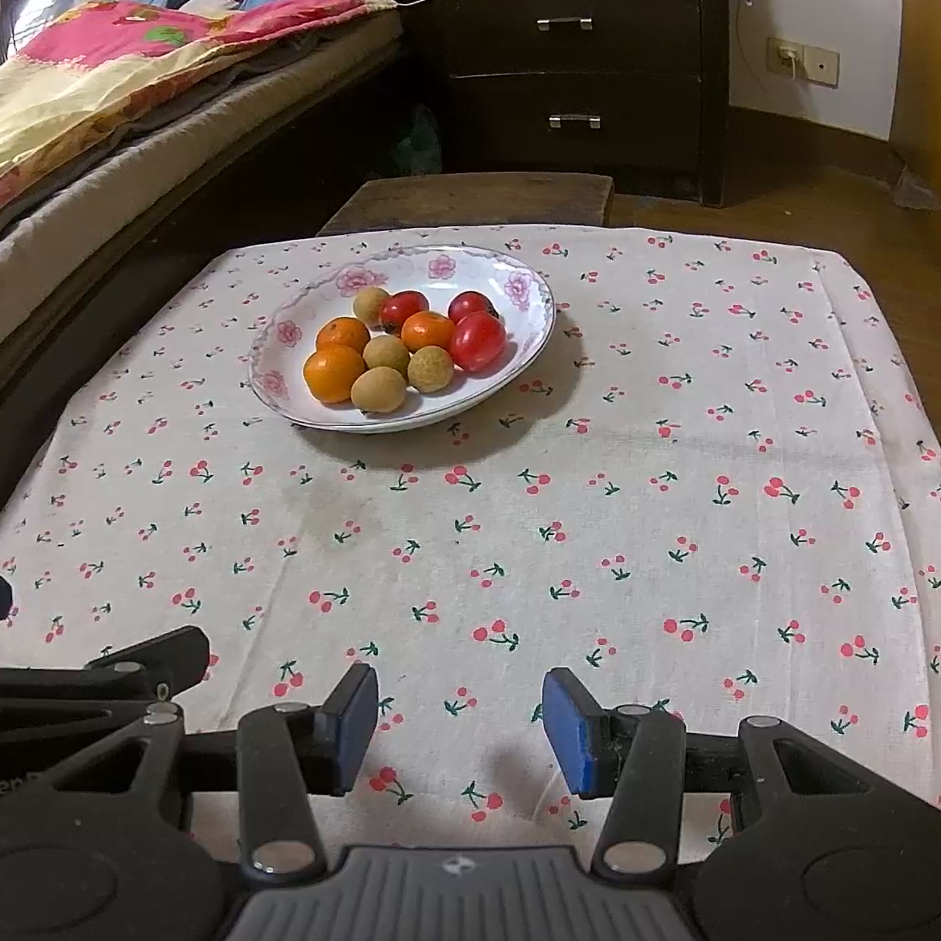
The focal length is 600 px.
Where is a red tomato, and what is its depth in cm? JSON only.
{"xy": [481, 337], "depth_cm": 32.1}
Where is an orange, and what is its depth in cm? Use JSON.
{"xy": [330, 373], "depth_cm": 31.9}
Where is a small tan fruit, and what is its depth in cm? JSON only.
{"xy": [379, 391], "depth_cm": 31.3}
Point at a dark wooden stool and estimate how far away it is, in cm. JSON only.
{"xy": [468, 199], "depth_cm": 52.1}
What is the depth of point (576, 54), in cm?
76.0
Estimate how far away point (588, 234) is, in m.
0.41
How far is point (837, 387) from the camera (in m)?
0.29
